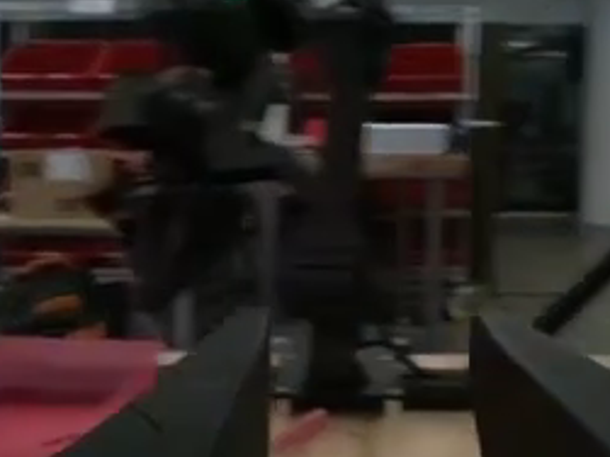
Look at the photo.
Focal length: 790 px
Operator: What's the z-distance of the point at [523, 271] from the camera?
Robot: 4820 millimeters.
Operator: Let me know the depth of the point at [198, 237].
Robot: 504 millimeters.
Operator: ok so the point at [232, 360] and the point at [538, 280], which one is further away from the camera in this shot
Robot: The point at [538, 280].
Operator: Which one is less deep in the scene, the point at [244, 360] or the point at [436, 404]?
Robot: The point at [244, 360].
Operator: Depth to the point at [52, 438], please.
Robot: 692 millimeters.
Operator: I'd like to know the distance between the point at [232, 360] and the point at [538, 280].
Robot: 4797 millimeters.
